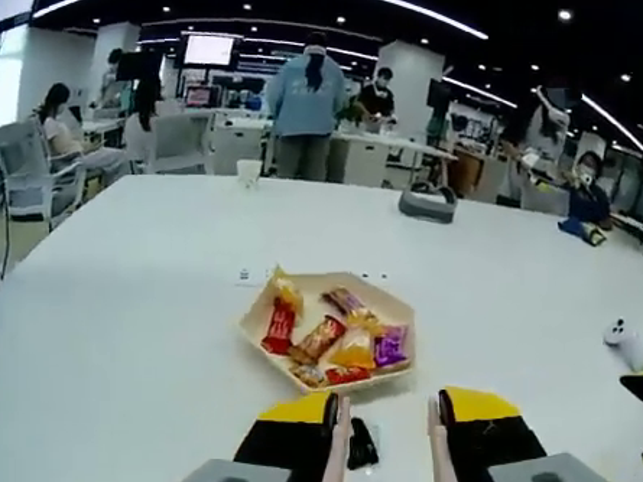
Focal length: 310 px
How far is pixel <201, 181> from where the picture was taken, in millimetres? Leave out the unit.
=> 896
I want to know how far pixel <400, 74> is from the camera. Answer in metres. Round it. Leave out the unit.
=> 4.92
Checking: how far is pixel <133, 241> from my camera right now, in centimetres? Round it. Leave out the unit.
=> 52
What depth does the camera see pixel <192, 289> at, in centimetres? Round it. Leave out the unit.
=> 42
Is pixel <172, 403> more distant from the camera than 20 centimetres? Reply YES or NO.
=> YES
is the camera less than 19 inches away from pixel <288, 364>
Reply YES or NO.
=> YES
